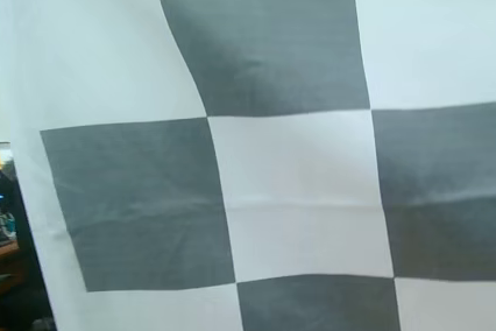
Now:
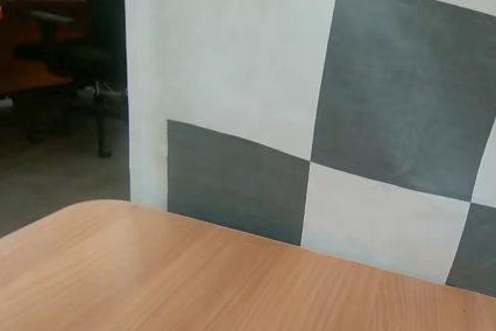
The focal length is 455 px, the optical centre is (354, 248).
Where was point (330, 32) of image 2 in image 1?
[242, 324]
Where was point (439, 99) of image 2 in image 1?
out of view
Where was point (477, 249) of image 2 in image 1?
out of view
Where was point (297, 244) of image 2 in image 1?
out of view
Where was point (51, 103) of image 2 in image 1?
out of view
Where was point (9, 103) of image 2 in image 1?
out of view
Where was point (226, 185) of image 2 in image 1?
out of view
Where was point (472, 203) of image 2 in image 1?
out of view
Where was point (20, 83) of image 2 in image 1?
out of view
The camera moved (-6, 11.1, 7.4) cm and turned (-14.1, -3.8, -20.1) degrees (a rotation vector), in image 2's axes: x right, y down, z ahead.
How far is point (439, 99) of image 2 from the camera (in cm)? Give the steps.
In image 1: out of view, so can't triangulate
Estimated depth ≈ 38.5 cm
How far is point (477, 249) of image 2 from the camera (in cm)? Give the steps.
In image 1: out of view, so can't triangulate
Estimated depth ≈ 43.4 cm
